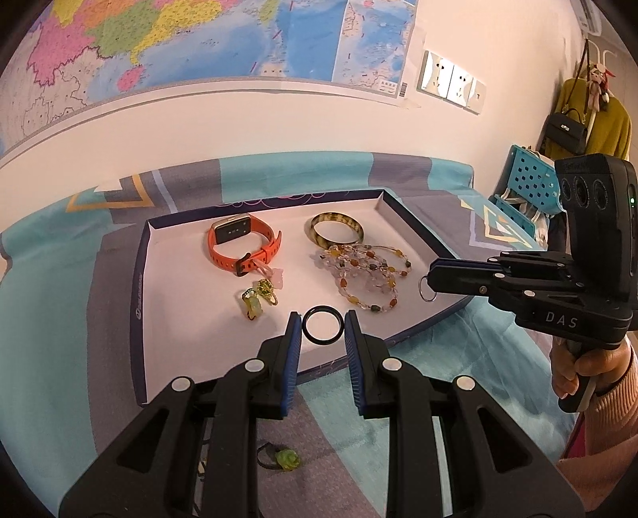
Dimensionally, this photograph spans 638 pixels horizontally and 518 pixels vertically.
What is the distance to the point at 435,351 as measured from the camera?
185mm

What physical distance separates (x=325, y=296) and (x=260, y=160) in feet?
0.711

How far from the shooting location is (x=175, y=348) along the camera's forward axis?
5.89 inches

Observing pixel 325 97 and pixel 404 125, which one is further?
pixel 404 125

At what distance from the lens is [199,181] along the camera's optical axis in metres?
0.284

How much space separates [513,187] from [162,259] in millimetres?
1019

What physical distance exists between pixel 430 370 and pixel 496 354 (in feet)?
0.286

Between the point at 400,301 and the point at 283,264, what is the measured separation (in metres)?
0.116

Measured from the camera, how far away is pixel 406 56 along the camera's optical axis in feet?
0.962

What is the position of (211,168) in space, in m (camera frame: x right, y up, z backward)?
(-0.143, 0.116, -0.285)

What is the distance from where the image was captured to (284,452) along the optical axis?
0.111 m

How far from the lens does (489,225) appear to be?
1.235 feet

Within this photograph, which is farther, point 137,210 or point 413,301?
point 137,210

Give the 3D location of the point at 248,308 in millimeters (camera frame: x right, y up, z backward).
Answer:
(-55, -39, -178)

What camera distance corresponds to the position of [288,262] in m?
0.233

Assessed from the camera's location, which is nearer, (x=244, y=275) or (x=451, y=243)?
(x=244, y=275)

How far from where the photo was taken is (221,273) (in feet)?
0.689

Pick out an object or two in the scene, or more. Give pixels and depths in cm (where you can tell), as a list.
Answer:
- tray (140, 287): 15.7 cm
- black ring (322, 325)
